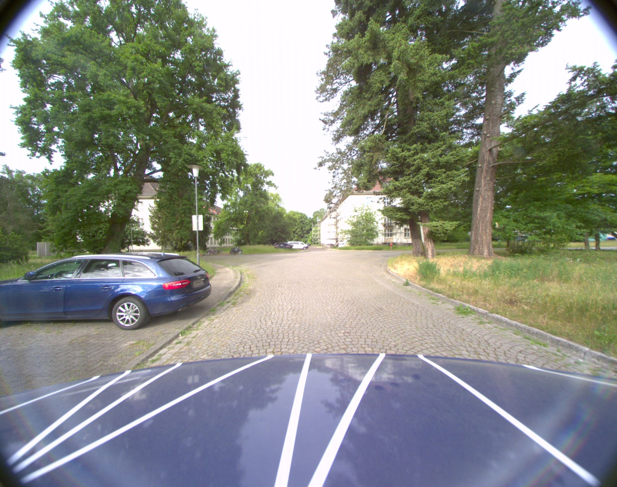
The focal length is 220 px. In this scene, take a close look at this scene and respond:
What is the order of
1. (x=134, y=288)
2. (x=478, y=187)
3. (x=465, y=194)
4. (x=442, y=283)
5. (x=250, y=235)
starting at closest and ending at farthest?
(x=134, y=288) → (x=442, y=283) → (x=478, y=187) → (x=465, y=194) → (x=250, y=235)

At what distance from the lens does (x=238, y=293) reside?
785 cm

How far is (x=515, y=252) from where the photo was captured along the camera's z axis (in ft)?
48.6

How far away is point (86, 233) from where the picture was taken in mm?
19958

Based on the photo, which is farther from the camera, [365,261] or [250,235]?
[250,235]

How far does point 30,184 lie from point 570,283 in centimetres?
9659

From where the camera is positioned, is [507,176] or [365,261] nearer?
[507,176]

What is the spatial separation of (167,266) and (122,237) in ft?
63.0

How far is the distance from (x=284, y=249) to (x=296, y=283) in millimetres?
29484

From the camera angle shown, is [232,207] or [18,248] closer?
[18,248]

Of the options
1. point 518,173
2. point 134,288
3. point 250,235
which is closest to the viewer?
point 134,288

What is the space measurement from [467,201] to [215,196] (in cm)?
2590

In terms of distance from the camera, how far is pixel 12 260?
16962 millimetres

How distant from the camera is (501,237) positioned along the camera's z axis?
11.1 m

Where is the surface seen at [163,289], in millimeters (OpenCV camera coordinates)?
(-2827, 843, 4186)

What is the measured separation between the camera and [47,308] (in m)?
4.01

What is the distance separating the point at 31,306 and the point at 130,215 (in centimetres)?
1897

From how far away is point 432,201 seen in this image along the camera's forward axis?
10844 millimetres

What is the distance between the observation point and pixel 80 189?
58.4ft

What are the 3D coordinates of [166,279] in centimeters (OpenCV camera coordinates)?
(-285, 67, 430)

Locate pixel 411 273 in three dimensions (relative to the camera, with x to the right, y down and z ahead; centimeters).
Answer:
(449, 121, 960)

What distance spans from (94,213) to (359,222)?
3517 cm

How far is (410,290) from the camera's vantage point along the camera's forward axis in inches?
300
